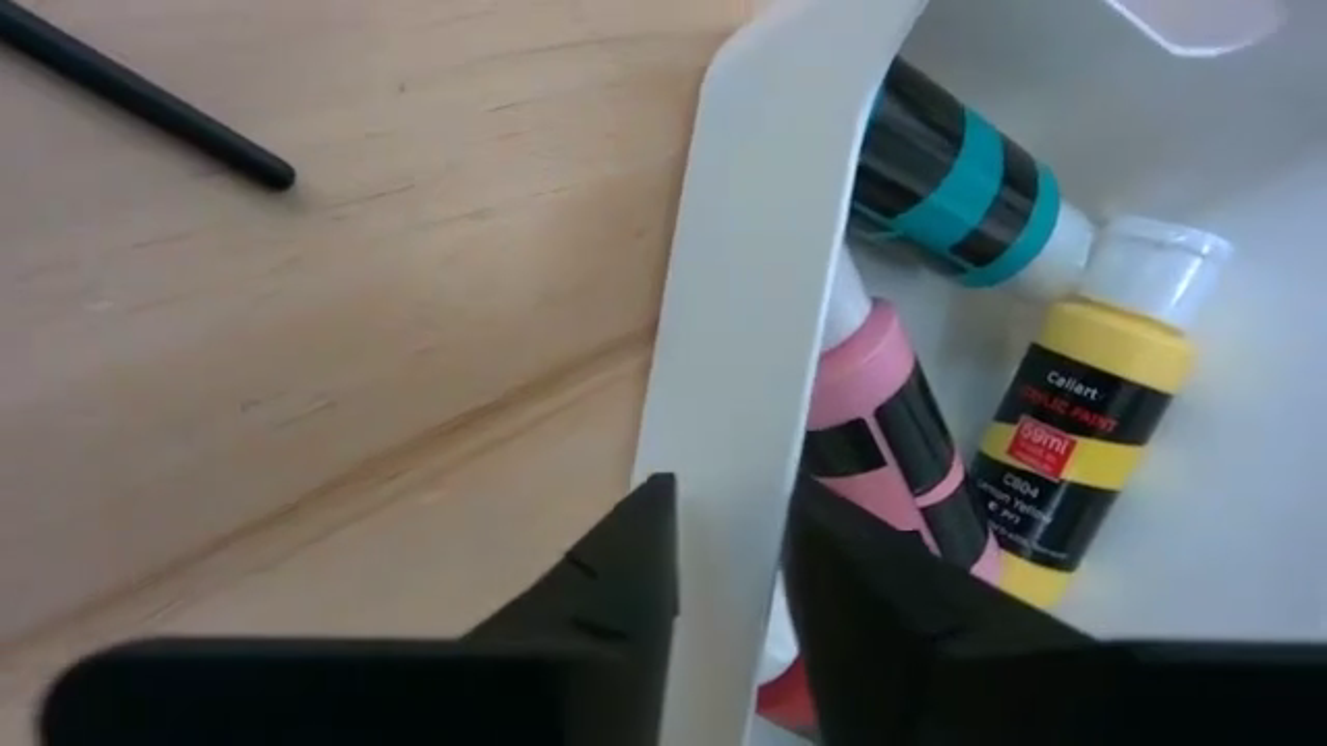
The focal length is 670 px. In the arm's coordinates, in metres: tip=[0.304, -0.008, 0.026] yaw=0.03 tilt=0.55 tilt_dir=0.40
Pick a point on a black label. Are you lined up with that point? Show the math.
Black label: pixel (1075, 423)
Going straight down, the gripper lands at: (731, 497)
Error right in the picture ≈ 0.101 m
Error up in the picture ≈ 0.000 m
Picture right, in the arm's axes = (cos(yaw), sin(yaw)) = (cos(0.03), sin(0.03)) = (1.000, 0.030)
Picture up, in the arm's axes = (-sin(yaw), cos(yaw)) = (-0.030, 1.000)
Move = error right × picture right + error up × picture up = 0.101 × (1.000, 0.030) + 0.000 × (-0.030, 1.000) = (0.101, 0.003) m
New position = tip + move = (0.304, -0.008) + (0.101, 0.003) = (0.405, -0.005) m
Length of the move = √(0.101² + 0.003²) = 0.101 m
Lined up (within 0.02 m)? 0.101 ≥ 0.02, so no
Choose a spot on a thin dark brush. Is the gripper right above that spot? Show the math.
Thin dark brush: pixel (142, 94)
Going straight down, the gripper lands at: (731, 497)
Error right in the picture ≈ -0.077 m
Error up in the picture ≈ 0.062 m
Picture right, in the arm's axes = (cos(yaw), sin(yaw)) = (cos(0.03), sin(0.03)) = (1.000, 0.030)
Picture up, in the arm's axes = (-sin(yaw), cos(yaw)) = (-0.030, 1.000)
Move = error right × picture right + error up × picture up = -0.077 × (1.000, 0.030) + 0.062 × (-0.030, 1.000) = (-0.079, 0.060) m
New position = tip + move = (0.304, -0.008) + (-0.079, 0.060) = (0.225, 0.052) m
Length of the move = √((-0.079)² + 0.060²) = 0.099 m
Lined up (within 0.02 m)? 0.099 ≥ 0.02, so no
